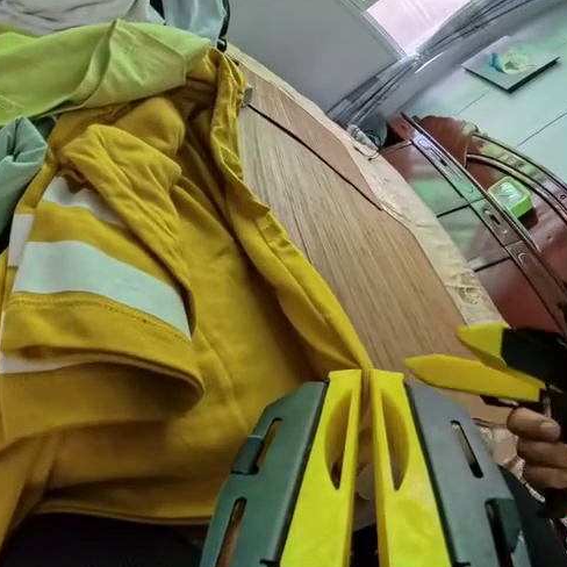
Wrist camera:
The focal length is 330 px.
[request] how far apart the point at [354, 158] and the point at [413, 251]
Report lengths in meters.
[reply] Straight line: 0.817 meters.
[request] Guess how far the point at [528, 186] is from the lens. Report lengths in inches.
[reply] Maybe 63.8 inches.
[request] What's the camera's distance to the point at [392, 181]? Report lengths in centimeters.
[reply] It's roughly 193.1 centimeters from the lens.
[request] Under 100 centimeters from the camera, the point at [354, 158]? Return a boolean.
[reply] false
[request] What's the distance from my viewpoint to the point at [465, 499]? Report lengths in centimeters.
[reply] Close to 5.6 centimeters.
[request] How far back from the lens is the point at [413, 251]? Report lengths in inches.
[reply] It's about 48.3 inches away.
